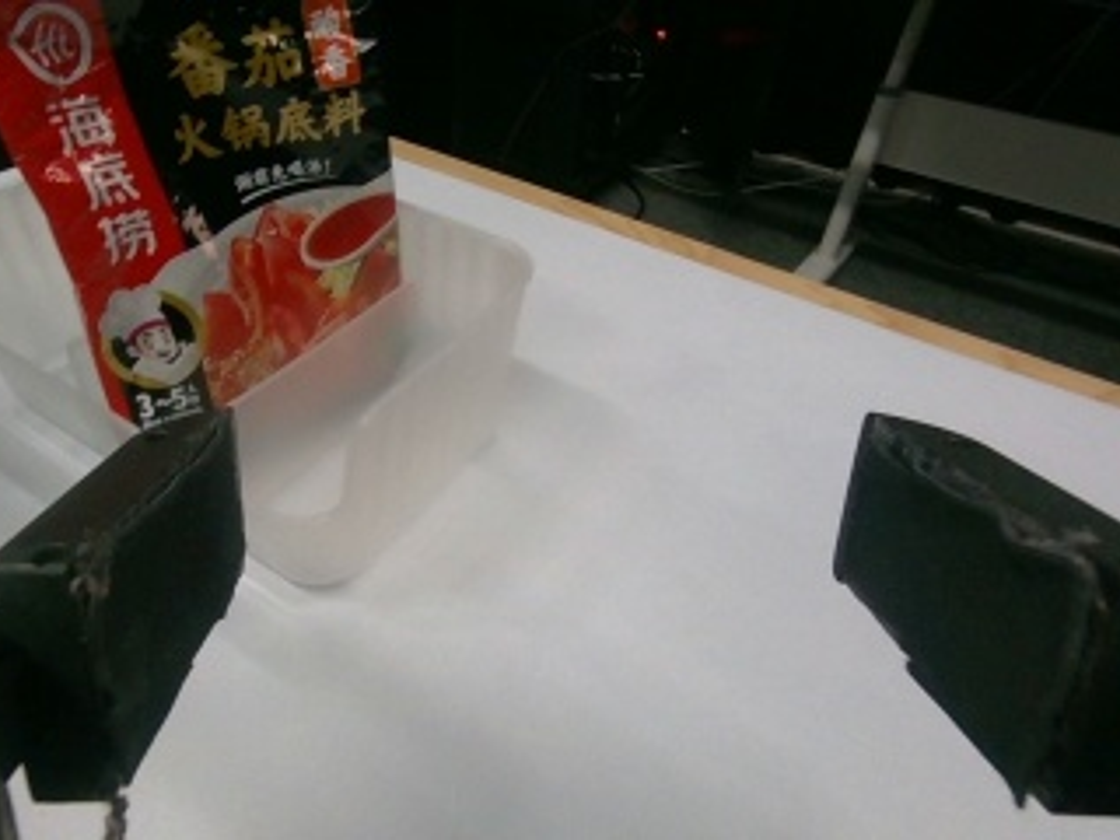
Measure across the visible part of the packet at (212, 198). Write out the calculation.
Physical size ≈ 13.3 cm
Endpoints: (47, 214), (389, 182)
Apparent size = √((389 - 47)² + (214 - 182)²) = 343 px
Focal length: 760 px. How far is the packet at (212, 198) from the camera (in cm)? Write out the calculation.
Depth = focal length × physical size / apparent size = 760 × 13.3 / 343 = 29.5 cm
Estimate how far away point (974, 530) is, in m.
0.071
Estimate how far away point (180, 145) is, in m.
0.271
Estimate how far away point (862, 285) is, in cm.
167.3
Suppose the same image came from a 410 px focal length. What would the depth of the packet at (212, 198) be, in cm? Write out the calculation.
Depth = focal length × physical size / apparent size = 410 × 13.3 / 343 = 15.9 cm
